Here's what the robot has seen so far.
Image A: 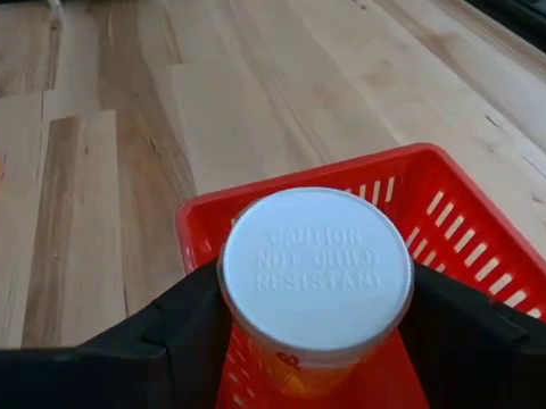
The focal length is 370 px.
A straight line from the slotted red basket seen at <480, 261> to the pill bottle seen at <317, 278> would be 8 centimetres long.
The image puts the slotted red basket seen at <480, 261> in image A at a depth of 14 centimetres.
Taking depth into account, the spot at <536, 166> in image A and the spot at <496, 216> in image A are 14 centimetres apart.
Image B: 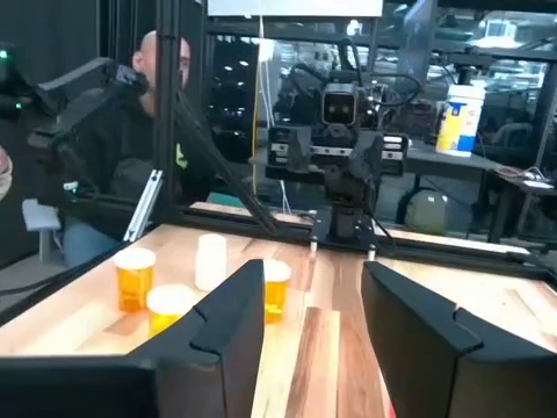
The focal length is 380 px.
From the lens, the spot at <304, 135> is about 50 centimetres away.
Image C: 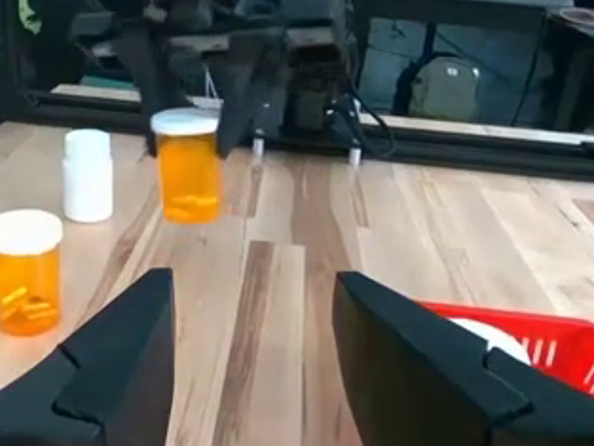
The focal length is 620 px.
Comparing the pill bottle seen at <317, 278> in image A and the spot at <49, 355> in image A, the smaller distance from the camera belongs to the spot at <49, 355> in image A.
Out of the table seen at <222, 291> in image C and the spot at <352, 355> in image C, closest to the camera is the spot at <352, 355> in image C.
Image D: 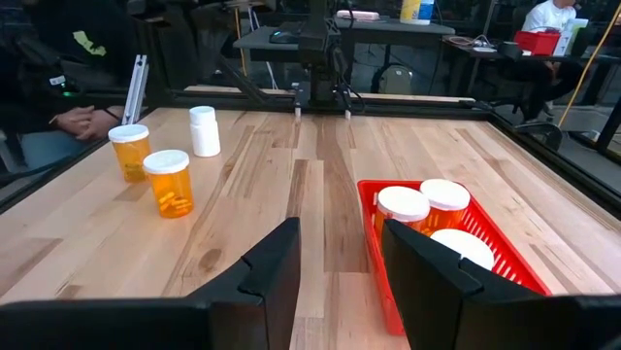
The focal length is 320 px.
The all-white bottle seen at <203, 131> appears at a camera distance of 47 centimetres.
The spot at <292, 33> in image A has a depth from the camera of 34 centimetres.
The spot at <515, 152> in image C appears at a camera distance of 74 centimetres.
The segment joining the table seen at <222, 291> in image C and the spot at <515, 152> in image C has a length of 45 centimetres.
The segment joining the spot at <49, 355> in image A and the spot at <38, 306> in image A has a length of 17 centimetres.
